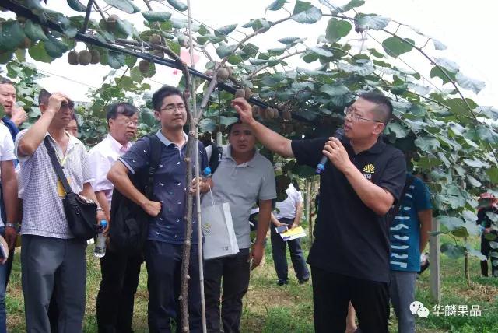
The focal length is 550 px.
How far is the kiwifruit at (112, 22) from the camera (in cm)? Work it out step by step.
Endpoints: (112, 14), (112, 29)
Actual size ≈ 6.3 cm
Size in the image = 29 - 14 = 15 px
Distance = focal length * actual size / size in the image = 550 * 6.3 / 15 = 231.0 cm
